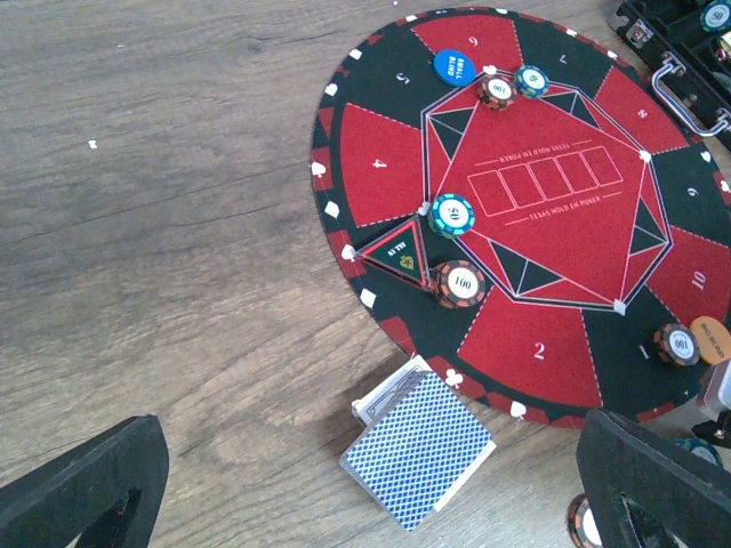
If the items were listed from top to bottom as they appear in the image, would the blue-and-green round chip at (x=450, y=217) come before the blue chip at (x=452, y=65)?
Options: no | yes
no
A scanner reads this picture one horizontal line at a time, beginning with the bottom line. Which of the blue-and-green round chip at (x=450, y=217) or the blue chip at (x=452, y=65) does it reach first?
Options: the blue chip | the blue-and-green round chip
the blue-and-green round chip
